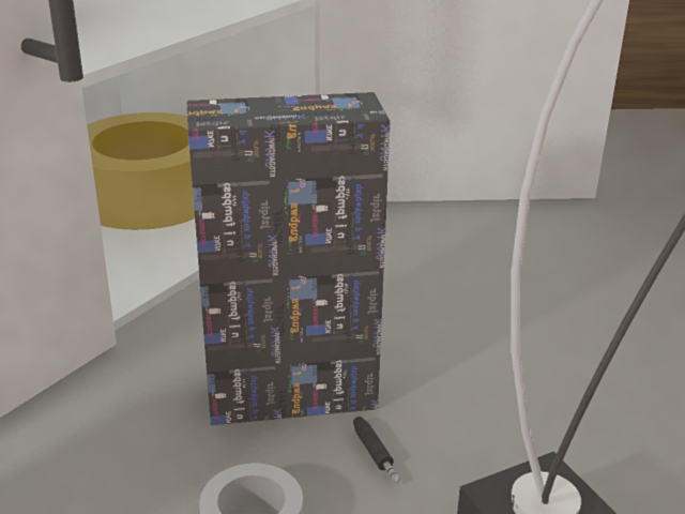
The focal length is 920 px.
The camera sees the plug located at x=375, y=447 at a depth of 19 inches.
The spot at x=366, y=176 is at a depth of 17 inches.
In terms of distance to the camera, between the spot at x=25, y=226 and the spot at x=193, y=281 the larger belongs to the spot at x=193, y=281.
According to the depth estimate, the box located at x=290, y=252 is 18 inches from the camera.
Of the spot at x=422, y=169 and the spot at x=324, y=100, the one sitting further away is the spot at x=422, y=169.
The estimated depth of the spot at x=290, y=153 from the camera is 17 inches.
